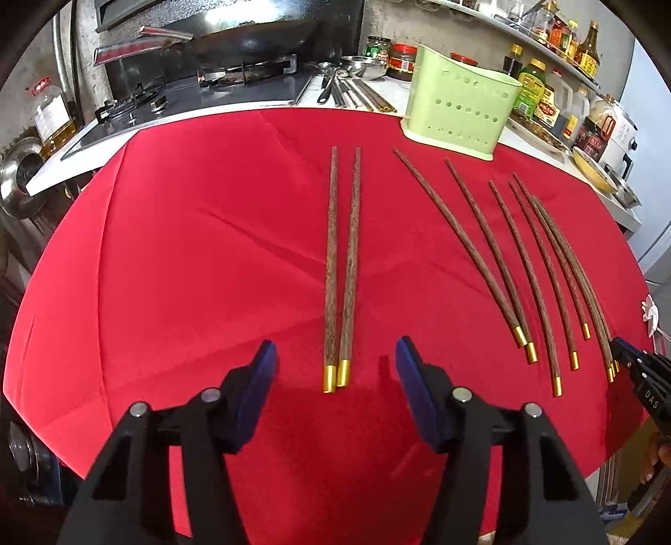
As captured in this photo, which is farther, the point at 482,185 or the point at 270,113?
the point at 270,113

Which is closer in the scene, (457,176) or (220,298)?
(220,298)

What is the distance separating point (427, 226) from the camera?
0.21 meters

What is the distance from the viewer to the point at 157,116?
1.148 ft

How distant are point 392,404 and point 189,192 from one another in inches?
10.04

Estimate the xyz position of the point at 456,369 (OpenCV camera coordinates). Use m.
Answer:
(0.078, 0.055, 0.145)

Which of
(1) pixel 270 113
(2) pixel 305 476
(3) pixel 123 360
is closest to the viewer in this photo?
(2) pixel 305 476

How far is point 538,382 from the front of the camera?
0.14 metres

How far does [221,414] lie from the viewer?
6.8 cm

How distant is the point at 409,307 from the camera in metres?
0.17

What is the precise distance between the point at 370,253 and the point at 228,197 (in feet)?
0.46

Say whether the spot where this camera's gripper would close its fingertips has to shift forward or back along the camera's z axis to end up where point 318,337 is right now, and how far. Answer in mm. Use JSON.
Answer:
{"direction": "forward", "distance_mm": 22}

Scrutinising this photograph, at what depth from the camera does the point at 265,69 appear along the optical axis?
16.63 inches

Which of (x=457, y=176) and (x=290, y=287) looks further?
(x=457, y=176)

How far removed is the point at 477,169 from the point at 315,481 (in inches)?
14.25

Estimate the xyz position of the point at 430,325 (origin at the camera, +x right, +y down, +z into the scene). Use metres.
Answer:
(0.063, 0.028, 0.161)

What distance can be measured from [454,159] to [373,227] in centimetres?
18.8

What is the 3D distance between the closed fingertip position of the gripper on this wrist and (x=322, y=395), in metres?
0.03

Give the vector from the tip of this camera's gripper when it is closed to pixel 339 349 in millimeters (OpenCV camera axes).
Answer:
(3, 4, 18)

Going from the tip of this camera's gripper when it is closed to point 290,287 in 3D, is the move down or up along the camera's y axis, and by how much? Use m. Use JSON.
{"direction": "up", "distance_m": 0.032}

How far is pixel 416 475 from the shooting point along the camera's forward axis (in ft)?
0.36

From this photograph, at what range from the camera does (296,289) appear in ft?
0.56

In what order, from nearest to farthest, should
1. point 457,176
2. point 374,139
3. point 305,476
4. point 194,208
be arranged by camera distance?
point 305,476, point 194,208, point 457,176, point 374,139

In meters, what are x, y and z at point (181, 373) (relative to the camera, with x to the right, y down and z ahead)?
(-0.095, 0.056, 0.133)

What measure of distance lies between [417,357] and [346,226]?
0.426 feet

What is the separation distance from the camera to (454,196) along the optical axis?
23.7 centimetres
